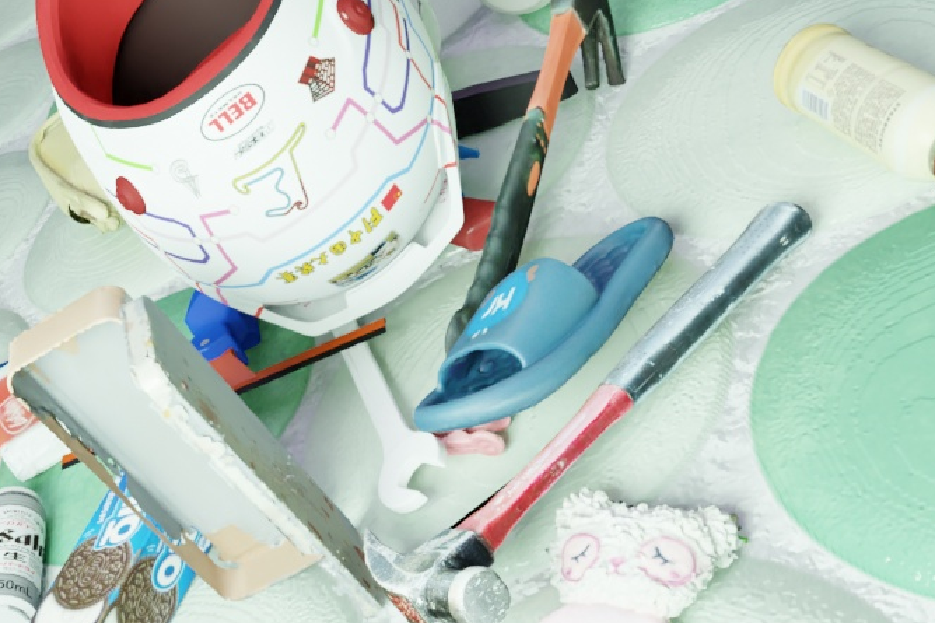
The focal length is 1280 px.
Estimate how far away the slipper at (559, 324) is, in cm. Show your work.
Edge pixels: (434, 432), (651, 217)
Actual size across the view ≈ 17.3 cm
Apparent size = sqrt((651 - 434)^2 + (432 - 217)^2) = 305 px
Distance = focal length * actual size / apparent size = 1280 * 17.3 / 305 = 72.6 cm
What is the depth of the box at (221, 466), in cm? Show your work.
Edge pixels: (75, 300), (382, 605)
Actual size across the view ≈ 22.6 cm
Apparent size = sqrt((382 - 75)^2 + (605 - 300)^2) = 433 px
Distance = focal length * actual size / apparent size = 1280 * 22.6 / 433 = 66.8 cm
